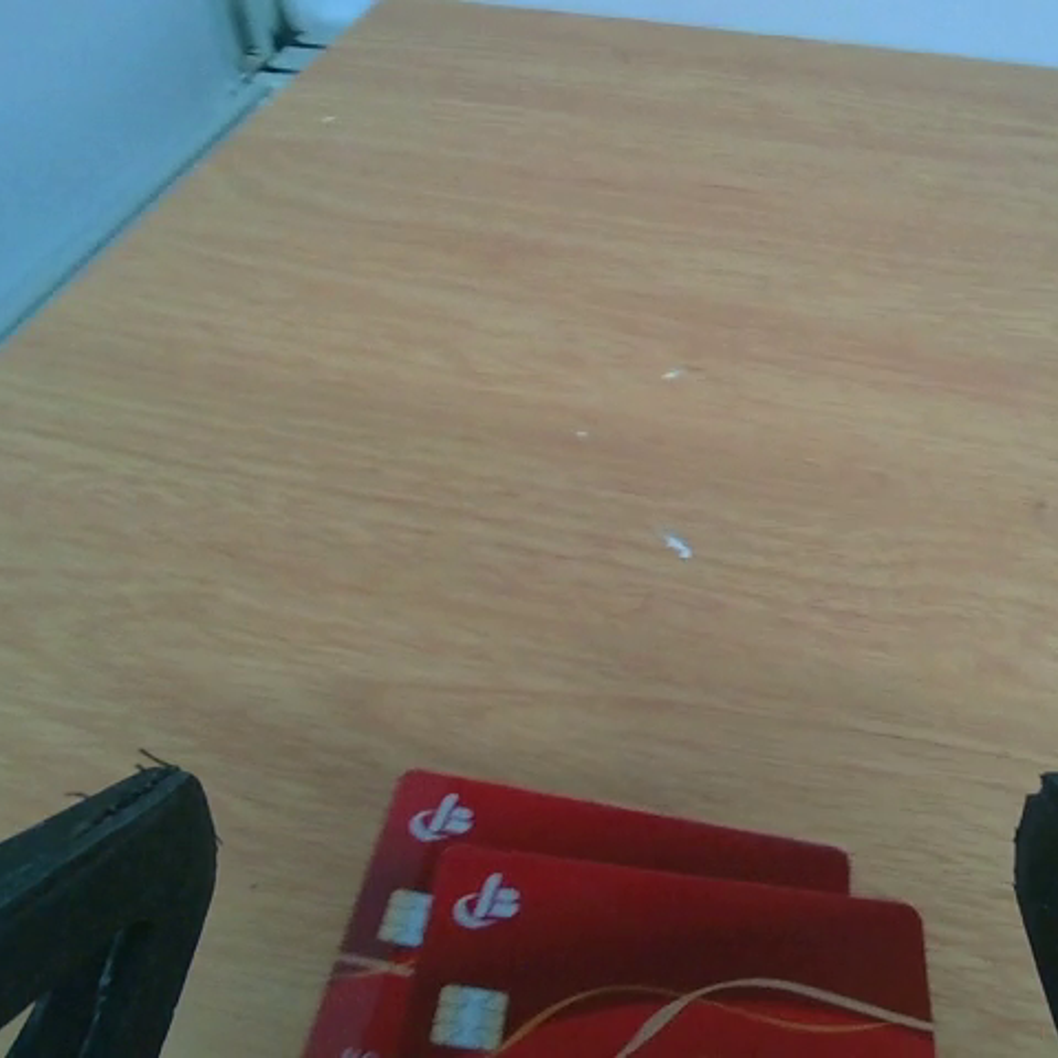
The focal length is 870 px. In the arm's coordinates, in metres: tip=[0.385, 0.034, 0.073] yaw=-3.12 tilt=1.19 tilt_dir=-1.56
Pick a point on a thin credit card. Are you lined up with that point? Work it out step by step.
Thin credit card: at (552, 957)
Spot straight below the gripper: (602, 977)
Gap right in the image: about -0.009 m
Gap up in the image: about 0.002 m
Image right, in the arm's axes = (cos(yaw), sin(yaw)) = (cos(-3.12), sin(-3.12)) = (-1.000, -0.022)
Image up, in the arm's axes = (-sin(yaw), cos(yaw)) = (0.022, -1.000)
Move = gap right * image right + gap up * image up = -0.009 * (-1.000, -0.022) + 0.002 * (0.022, -1.000) = (0.009, -0.002) m
Target = tip + move = (0.385, 0.034) + (0.009, -0.002) = (0.394, 0.032) m
Length of the move = sqrt(0.009^2 + (-0.002)^2) = 0.009 m
Lined up (within 0.02 m)? 0.009 < 0.02, so yes
